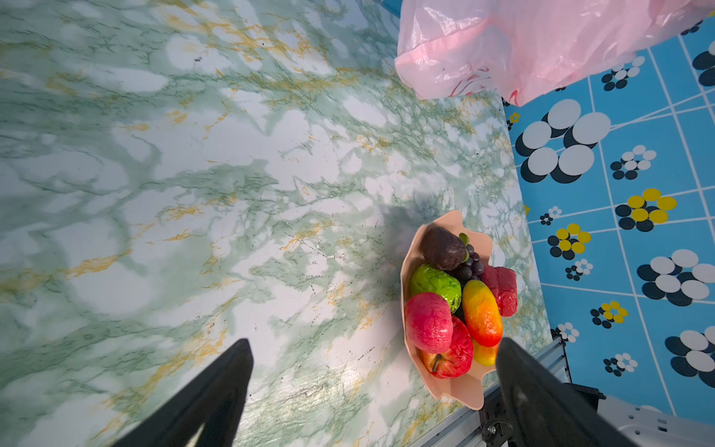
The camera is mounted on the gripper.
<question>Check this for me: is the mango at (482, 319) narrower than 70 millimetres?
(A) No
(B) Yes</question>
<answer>(B)</answer>
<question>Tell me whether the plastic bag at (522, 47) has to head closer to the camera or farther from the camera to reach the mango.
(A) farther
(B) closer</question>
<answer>(A)</answer>
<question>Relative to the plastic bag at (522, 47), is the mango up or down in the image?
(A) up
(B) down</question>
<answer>(B)</answer>
